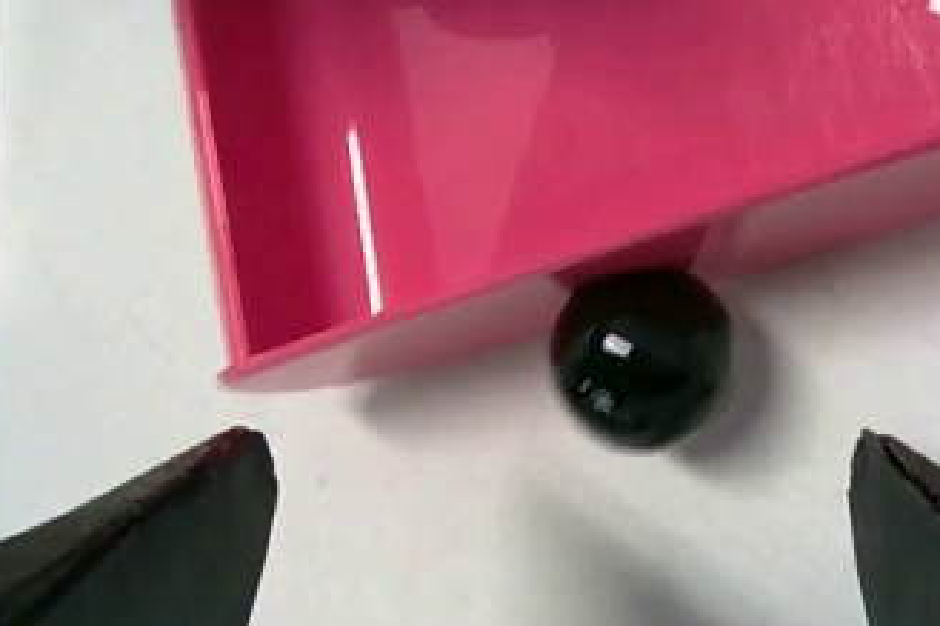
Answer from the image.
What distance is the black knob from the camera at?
Roughly 171 mm

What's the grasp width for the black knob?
Roughly 28 mm

